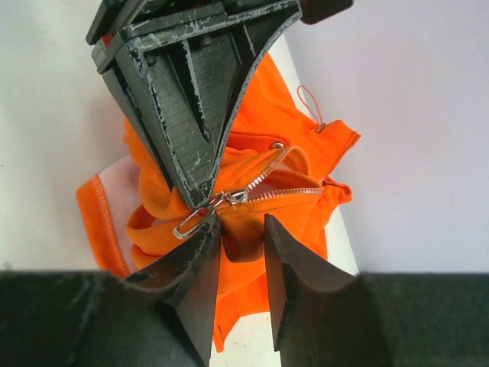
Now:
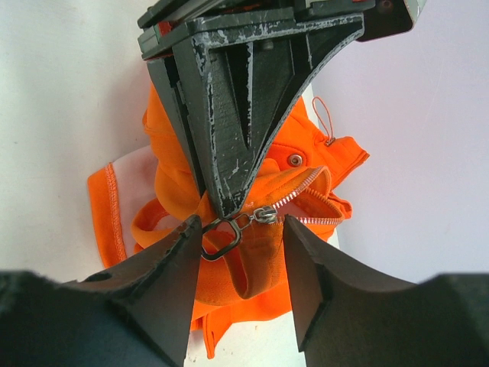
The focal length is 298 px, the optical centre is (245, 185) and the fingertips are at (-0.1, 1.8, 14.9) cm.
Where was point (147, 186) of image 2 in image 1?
[135, 191]
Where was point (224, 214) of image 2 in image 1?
[193, 205]
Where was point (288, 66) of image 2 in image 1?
[234, 57]
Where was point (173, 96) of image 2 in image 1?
[127, 102]
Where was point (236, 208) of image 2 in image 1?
[205, 197]
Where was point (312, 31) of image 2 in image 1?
[247, 21]
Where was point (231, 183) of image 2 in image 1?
[195, 175]
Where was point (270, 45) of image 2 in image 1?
[208, 40]
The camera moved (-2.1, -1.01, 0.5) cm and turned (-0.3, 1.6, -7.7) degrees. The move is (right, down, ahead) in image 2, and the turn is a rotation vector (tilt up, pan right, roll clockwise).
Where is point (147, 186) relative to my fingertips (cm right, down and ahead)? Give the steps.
In image 1: (135, 191)
Lens distortion: small
Without the rotation = (135, 191) rotated by (0.3, -1.6, 7.7) degrees = (126, 174)
Parallax in x = 126 - 147 = -21 px
Pixels from centre = 126 - 245 = -119 px
Depth = (focal length * move right - pixels from centre * move ahead) / parallax = (298 * (-2.1) - (-119) * 0.5) / (-21) = (-625.8 - (-59.5)) / (-21) = -566.3 / (-21) = 27.0 cm
Right of the camera ≈ -9.0 cm
Down from the camera ≈ 0.0 cm
From the fingertips = (right, down, depth) - fingertips = (-9.0, 0.0, 27.0) - (-0.1, 1.8, 14.9) = (-8.9, -1.8, 12.1) cm
Between the fingers? no
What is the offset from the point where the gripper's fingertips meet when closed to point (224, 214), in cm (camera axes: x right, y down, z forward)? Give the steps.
In image 1: (193, 205)
Lens distortion: small
Without the rotation = (193, 205) rotated by (0.3, -1.6, 7.7) degrees = (182, 196)
Parallax in x = 182 - 224 = -42 px
Pixels from centre = 182 - 245 = -63 px
Depth = (focal length * move right - pixels from centre * move ahead) / parallax = (298 * (-2.1) - (-63) * 0.5) / (-42) = (-625.8 - (-31.5)) / (-42) = -594.3 / (-42) = 14.1 cm
Right of the camera = (x - centre x) * depth / focal length = (224 - 245) * 14.1 / 298 = -1.0 cm
Down from the camera = (y - centre y) * depth / focal length = (214 - 185) * 14.1 / 298 = 1.4 cm
From the fingertips = (right, down, depth) - fingertips = (-1.0, 1.4, 14.1) - (-0.1, 1.8, 14.9) = (-0.9, -0.4, -0.8) cm
Between the fingers? yes
